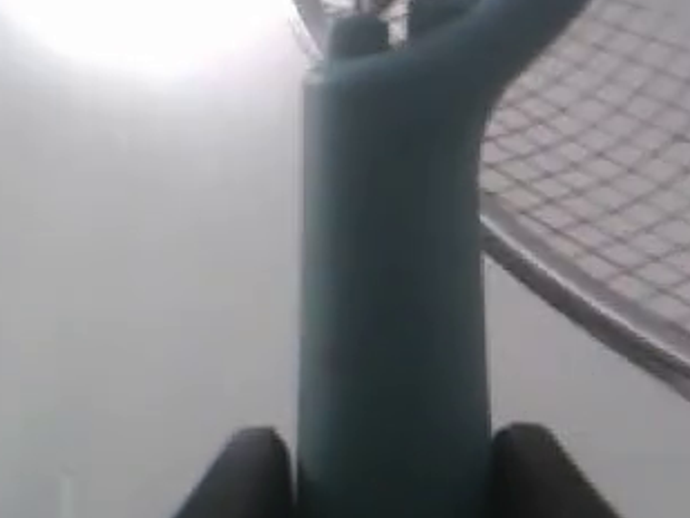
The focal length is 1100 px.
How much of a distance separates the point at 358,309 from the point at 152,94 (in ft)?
0.961

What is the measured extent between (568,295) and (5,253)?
38.2 cm

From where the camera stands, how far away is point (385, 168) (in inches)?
4.04

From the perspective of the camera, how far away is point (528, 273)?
12.9cm

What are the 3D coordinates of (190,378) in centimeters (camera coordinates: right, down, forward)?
(-4.8, 3.7, 34.8)

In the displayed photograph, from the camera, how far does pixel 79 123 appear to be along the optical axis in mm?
423

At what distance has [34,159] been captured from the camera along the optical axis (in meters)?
0.453

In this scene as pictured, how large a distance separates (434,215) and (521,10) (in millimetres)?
22

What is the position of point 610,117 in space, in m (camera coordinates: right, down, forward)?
(0.055, -0.029, 0.227)

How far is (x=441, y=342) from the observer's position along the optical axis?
0.333 feet

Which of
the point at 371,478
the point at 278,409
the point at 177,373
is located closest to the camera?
the point at 371,478

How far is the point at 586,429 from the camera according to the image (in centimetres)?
22.6

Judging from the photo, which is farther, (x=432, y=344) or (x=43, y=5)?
(x=43, y=5)

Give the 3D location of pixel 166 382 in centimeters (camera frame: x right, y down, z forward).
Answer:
(-5.8, 4.0, 36.0)

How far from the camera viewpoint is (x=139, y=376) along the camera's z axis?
37.4 cm

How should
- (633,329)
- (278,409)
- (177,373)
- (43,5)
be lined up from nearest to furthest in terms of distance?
(633,329), (278,409), (177,373), (43,5)

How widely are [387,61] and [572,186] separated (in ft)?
0.448

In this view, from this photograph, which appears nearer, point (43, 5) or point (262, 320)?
point (262, 320)

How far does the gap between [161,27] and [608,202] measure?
20.4 cm

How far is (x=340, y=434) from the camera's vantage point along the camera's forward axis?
0.101 meters

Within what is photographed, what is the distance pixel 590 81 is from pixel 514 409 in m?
0.073

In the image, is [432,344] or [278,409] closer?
[432,344]

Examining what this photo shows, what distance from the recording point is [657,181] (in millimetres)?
216
